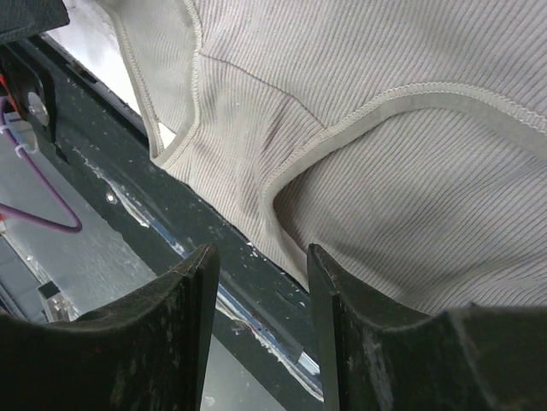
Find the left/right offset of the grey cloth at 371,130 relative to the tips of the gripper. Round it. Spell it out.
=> Right four centimetres.
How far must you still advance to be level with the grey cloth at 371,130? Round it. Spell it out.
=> Two centimetres.
